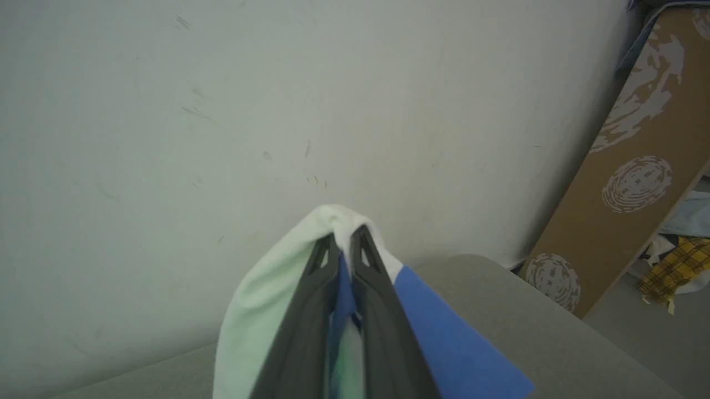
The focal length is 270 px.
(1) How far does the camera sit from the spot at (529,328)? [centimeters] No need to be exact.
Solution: 48 centimeters
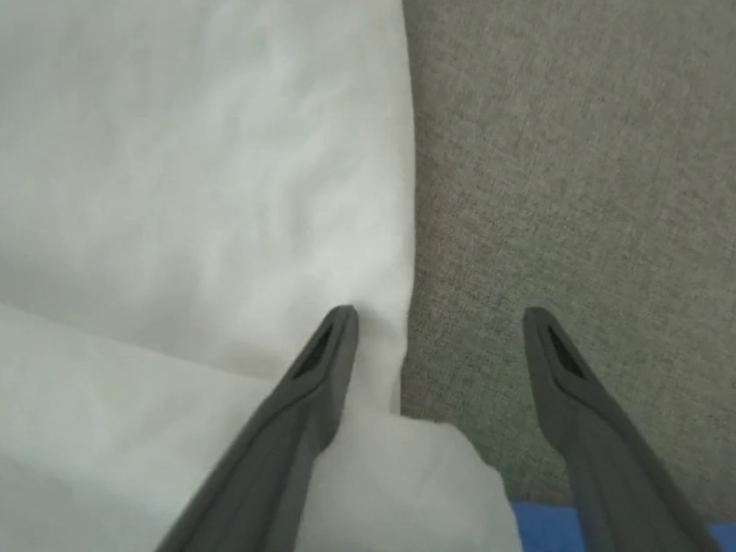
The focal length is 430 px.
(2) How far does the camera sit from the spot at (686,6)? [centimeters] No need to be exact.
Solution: 14 centimeters
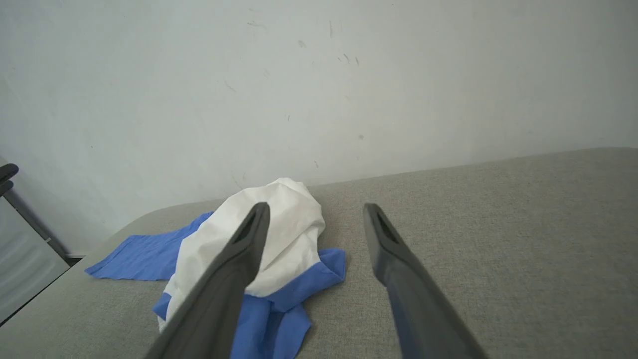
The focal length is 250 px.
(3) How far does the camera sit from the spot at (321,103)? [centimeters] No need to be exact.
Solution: 53 centimeters
